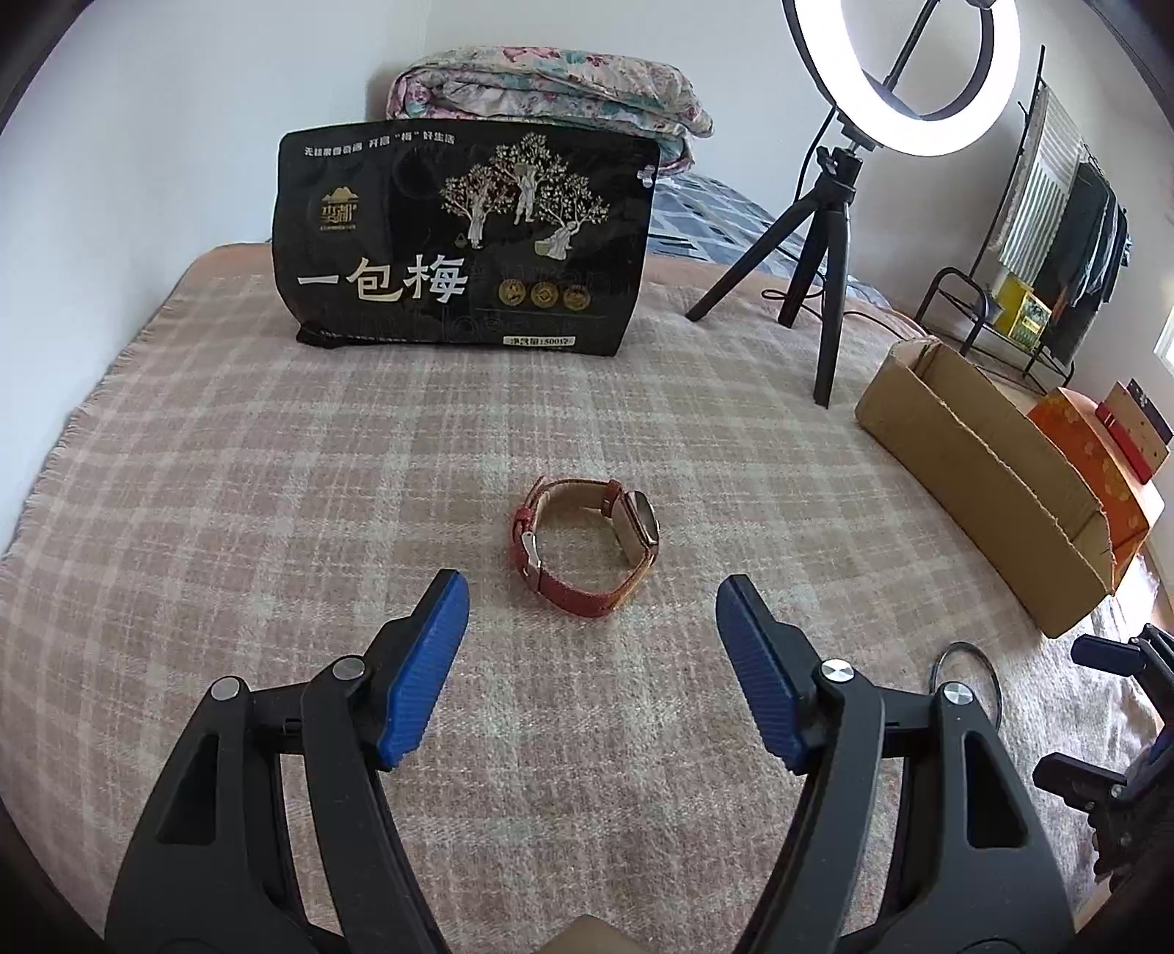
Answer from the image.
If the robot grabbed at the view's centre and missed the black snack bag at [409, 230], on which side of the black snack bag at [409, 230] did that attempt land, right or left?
right
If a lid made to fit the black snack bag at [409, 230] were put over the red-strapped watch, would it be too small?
no
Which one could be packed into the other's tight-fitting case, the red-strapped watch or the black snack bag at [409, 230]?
the red-strapped watch
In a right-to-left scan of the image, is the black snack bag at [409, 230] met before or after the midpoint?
after
